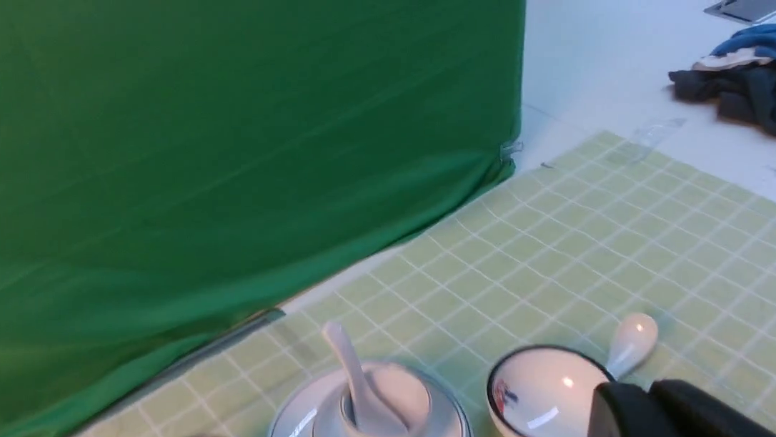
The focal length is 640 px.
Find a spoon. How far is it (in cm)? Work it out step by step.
Location: (638, 331)
Edges: (613, 336), (647, 356)
Span in the image = √((647 − 613)² + (356 − 336)²) = 39 px
True span ≈ 3.8 cm
Depth = focal length × true span / span in the image = 640 × 3.8 / 39 = 62.4 cm
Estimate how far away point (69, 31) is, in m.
0.442
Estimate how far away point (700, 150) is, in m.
0.880
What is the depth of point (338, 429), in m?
0.540
